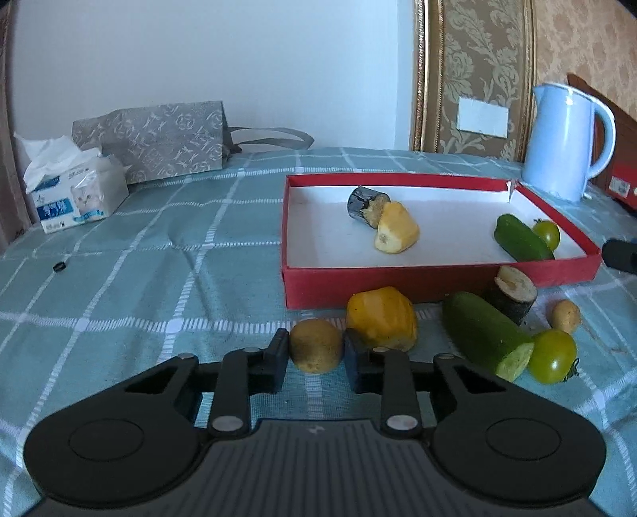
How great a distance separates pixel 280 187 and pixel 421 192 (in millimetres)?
185

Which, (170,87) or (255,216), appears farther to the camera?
(170,87)

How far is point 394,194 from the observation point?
34.4 cm

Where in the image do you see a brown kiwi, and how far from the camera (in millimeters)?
[315,345], 135 millimeters

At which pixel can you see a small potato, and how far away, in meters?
(565, 316), 0.155 meters

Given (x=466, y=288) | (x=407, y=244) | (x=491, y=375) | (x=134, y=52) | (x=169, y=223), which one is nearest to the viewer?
(x=491, y=375)

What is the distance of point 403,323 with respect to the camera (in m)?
0.160

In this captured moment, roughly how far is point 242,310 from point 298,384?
0.070 meters

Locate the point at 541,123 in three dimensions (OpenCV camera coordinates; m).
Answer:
(0.451, -0.283, 0.419)

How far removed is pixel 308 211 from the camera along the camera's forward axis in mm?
316

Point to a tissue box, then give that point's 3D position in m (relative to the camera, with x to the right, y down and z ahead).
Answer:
[74,191], at (-0.323, -0.098, 0.291)

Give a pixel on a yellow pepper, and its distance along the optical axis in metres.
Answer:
(381, 318), 0.158 metres

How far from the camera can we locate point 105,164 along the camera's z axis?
320 mm

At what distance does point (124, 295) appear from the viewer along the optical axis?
0.669 feet

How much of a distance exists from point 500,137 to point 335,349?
0.841m

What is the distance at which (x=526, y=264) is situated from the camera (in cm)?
18.1

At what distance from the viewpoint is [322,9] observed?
542 millimetres

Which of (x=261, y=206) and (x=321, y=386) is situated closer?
(x=321, y=386)

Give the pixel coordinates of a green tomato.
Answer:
(553, 356)

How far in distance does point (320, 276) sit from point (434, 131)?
65.0cm

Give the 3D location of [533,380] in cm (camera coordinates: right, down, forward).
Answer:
(13.3, 7.1, 13.7)

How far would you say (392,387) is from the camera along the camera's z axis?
7.5 cm

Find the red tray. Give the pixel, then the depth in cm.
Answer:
[398,284], 18.5 cm
